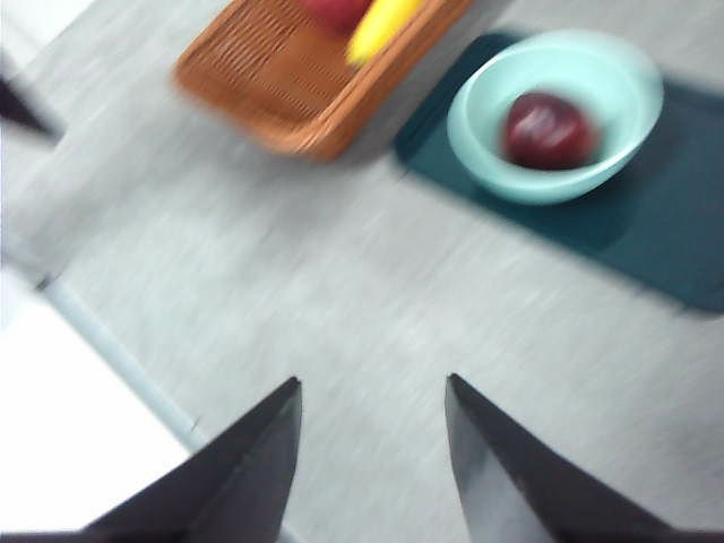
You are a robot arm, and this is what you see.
In your own frame, how far and which ways do you need to move to touch the bowl at 594,70 (centimeters)? Answer in JSON. Use signs: + is left and up and forward.
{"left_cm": -15.3, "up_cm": 7.3, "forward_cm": 27.2}
Tell me the gap between the fingertips and the dark green tray at 652,223. (Unit: centimeters) Answer in JSON.
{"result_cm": 28.4}
If I want the fingers aimed exactly at the glossy maroon plum at 546,135, how do I shift them without going forward (centimeters)? Answer in JSON. Count left and up as positive.
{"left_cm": -11.1, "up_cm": 3.5}
How far is it, along the gripper's heading, from the fingertips to the glossy maroon plum at 546,135 (centimeters)? Answer in JSON.
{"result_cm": 22.8}
